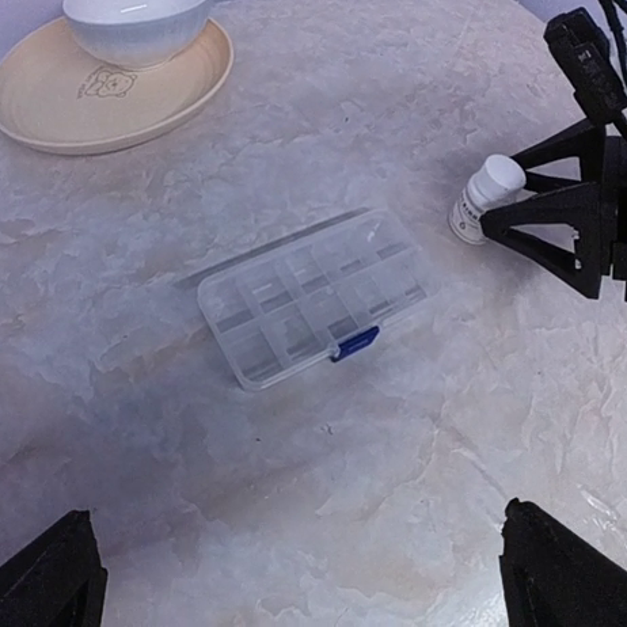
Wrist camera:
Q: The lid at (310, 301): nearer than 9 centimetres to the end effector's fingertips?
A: nope
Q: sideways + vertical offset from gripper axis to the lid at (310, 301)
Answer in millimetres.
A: To center the lid at (310, 301) on the tool axis, the gripper moves 8 millimetres right and 33 millimetres down.
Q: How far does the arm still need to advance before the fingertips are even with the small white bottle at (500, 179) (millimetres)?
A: About 204 millimetres along the axis.
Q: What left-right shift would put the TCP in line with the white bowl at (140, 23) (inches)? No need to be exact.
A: 4 inches left, more or less.
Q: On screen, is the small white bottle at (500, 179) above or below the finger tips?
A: In the photo, the small white bottle at (500, 179) is above the finger tips.
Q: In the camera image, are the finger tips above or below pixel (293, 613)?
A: In the camera image, the finger tips are above pixel (293, 613).
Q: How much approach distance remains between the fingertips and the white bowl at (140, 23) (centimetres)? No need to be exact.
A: 27 centimetres ahead.
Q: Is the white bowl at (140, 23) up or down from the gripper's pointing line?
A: In the gripper's frame, pointing straight at the white bowl at (140, 23) requires the gripper to move up.
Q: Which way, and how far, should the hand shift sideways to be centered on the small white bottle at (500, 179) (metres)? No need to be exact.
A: Roughly 0.12 metres right for the small white bottle at (500, 179).
